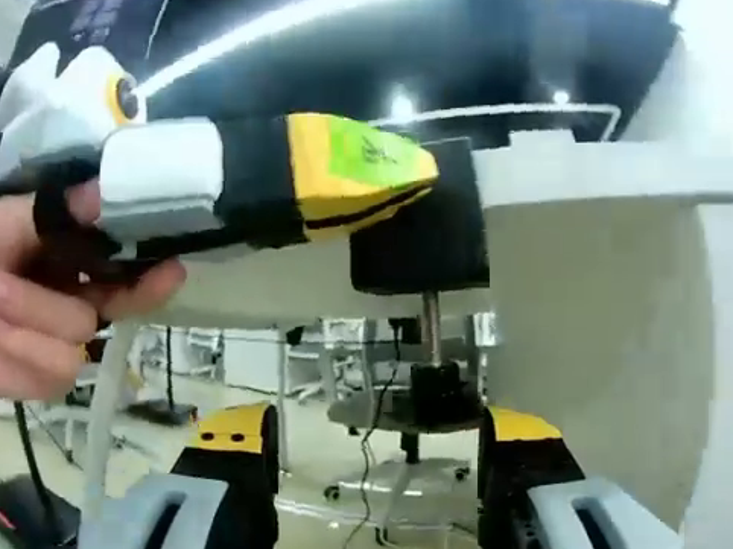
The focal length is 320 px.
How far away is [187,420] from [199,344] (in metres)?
1.467

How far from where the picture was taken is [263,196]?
0.240ft

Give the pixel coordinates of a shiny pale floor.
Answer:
[338,536]

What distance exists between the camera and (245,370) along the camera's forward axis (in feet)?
8.430

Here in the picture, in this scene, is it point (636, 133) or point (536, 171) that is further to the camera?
point (636, 133)

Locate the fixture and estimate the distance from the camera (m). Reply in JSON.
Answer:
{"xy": [368, 158], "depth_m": 0.083}

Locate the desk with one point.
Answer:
(612, 269)

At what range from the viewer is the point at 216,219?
0.077m

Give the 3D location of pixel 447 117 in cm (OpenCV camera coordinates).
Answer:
(87.8, -170.2, 312.5)

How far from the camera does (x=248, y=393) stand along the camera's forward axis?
242.8cm

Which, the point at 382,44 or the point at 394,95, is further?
the point at 394,95

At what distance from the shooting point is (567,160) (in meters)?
0.100

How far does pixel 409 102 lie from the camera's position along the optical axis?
2972 millimetres

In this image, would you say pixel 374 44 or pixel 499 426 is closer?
pixel 499 426

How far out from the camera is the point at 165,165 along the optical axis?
0.065m

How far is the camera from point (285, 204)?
0.246 ft

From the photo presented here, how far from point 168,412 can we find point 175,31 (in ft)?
9.176

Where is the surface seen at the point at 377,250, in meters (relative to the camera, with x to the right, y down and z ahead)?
(0.004, -0.009, 0.112)

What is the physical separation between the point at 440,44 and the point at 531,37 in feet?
2.893
